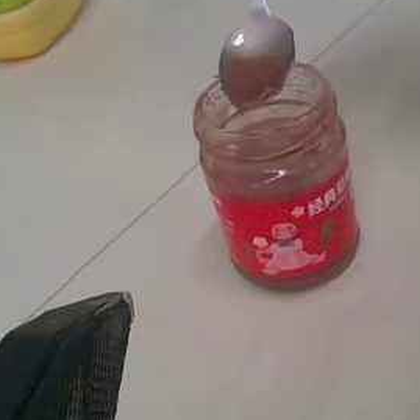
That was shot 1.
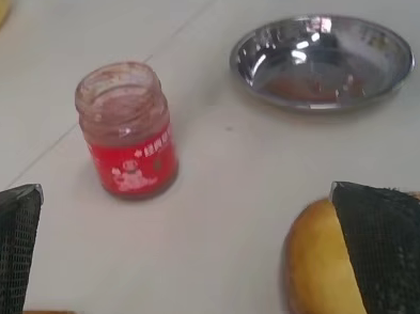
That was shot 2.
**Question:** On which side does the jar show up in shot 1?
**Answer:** right

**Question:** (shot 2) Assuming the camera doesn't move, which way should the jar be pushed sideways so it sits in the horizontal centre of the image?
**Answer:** right

